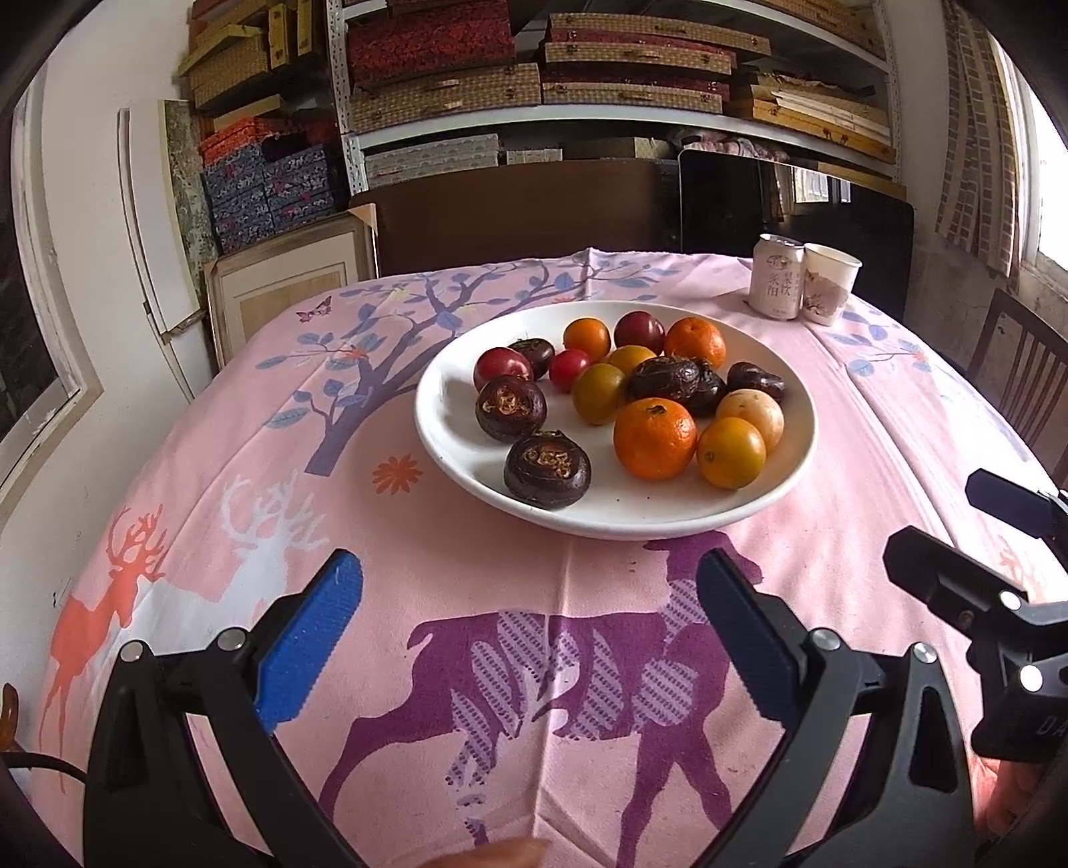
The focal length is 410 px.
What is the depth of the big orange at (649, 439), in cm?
21.0
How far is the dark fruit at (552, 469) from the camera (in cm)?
20.0
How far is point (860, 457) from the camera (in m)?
0.214
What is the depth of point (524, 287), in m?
0.471
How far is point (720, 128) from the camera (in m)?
0.847
